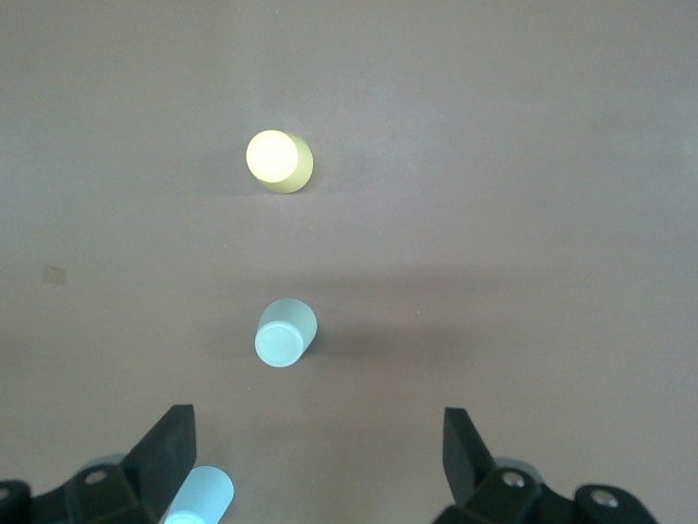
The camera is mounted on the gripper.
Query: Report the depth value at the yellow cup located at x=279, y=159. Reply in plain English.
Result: Close to 0.46 meters.
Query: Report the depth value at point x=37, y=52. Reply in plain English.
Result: Close to 0.53 meters.
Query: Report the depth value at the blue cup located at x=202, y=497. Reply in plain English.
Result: Close to 0.55 meters.
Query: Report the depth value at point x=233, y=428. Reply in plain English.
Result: Close to 0.59 meters.
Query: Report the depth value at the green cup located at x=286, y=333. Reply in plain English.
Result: Close to 0.49 meters.
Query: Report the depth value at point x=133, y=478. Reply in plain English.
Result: Close to 0.11 meters.
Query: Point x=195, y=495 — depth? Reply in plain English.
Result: Depth: 0.55 meters.
